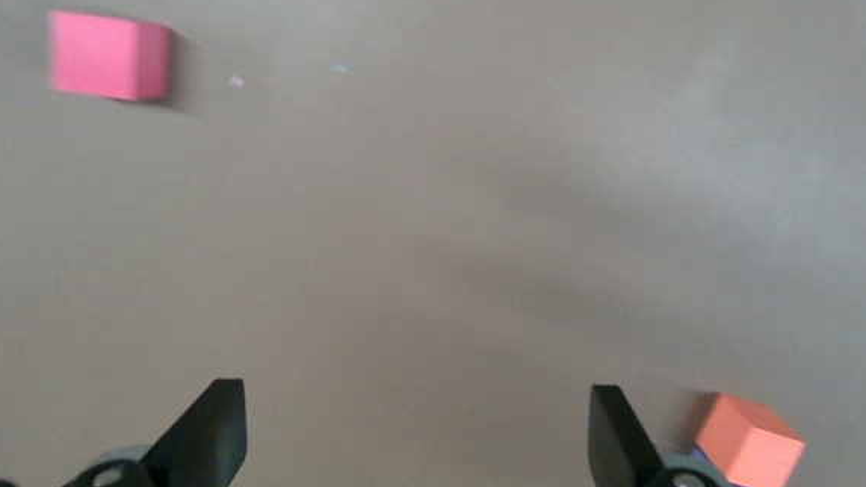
Any idea how wide the red block @ 109,53 is? Reply in plain English.
roughly 6.1 centimetres
What is the distance between the camera and the red block @ 109,53? Reply in plain English.
Approximately 44.3 centimetres.
